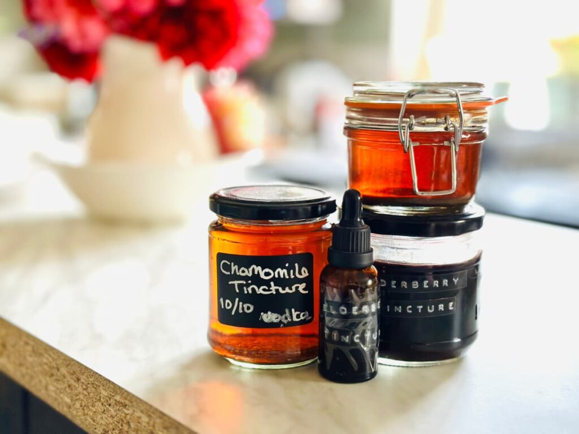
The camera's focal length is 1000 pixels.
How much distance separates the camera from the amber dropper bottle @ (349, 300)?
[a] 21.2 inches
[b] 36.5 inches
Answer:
a
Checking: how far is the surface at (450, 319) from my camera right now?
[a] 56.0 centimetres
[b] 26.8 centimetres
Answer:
a
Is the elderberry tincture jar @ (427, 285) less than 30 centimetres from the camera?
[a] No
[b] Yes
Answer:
a
